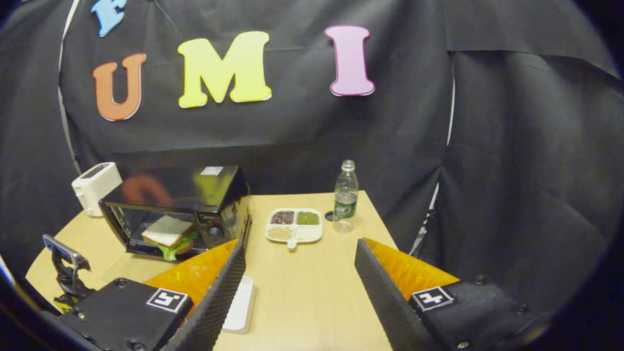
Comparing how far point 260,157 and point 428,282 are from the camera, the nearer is point 428,282.
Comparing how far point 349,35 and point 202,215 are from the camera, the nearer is point 202,215.
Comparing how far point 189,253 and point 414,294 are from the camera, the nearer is point 414,294.
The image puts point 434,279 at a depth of 8.9 cm.
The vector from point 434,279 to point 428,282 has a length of 0.5 cm.
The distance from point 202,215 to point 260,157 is 42.3 cm.
